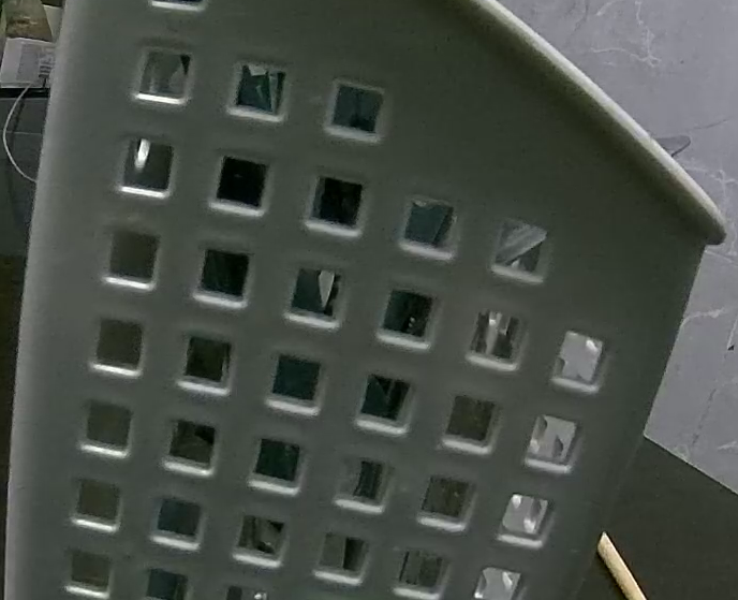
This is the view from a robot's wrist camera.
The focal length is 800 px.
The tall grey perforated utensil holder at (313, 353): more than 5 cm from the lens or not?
yes
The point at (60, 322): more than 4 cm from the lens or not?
yes
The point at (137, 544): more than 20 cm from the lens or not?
no
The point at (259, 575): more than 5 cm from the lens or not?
yes
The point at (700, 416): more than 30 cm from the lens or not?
yes
